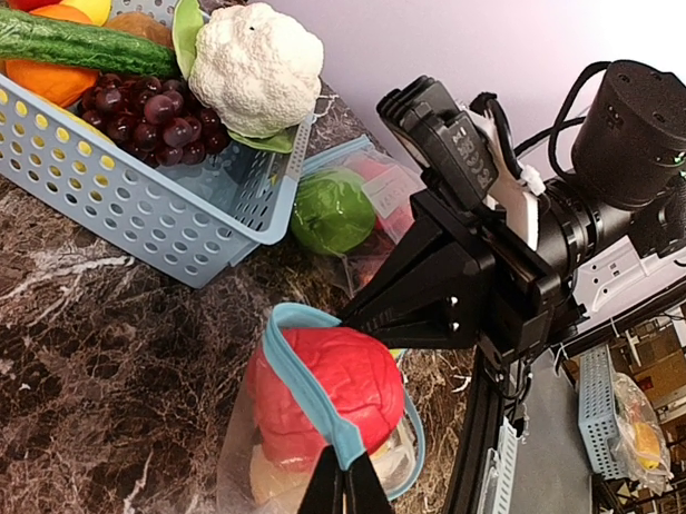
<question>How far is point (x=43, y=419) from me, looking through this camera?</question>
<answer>0.140 m</answer>
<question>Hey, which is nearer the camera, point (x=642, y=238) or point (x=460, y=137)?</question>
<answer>Point (x=460, y=137)</answer>
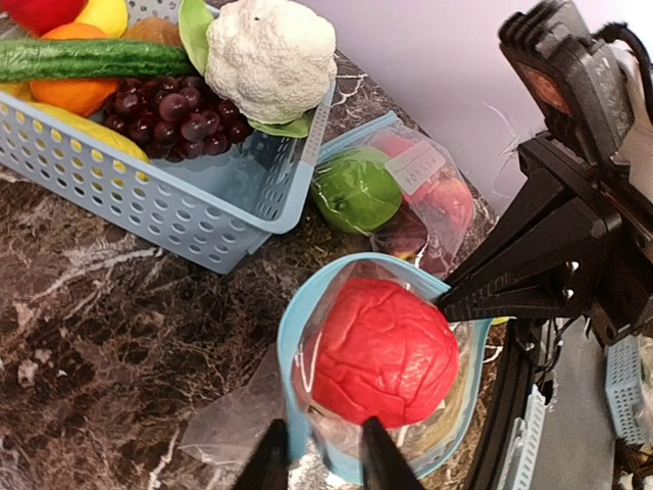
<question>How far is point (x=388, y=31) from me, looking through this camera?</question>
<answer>0.558 m</answer>
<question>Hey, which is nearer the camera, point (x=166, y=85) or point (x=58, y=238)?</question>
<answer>Point (x=58, y=238)</answer>
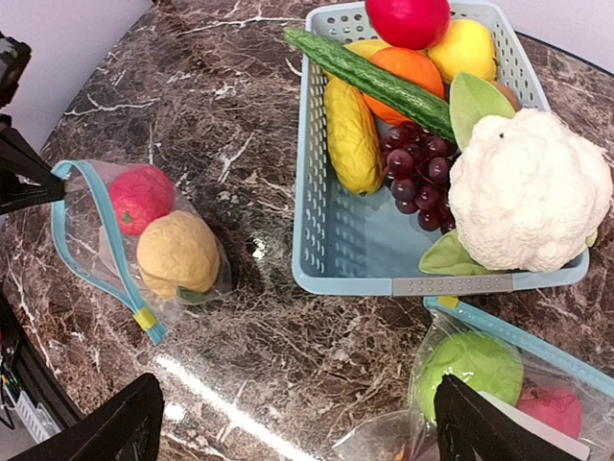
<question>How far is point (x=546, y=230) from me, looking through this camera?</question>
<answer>0.145 m</answer>
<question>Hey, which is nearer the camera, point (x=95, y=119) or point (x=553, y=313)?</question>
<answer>Point (x=553, y=313)</answer>
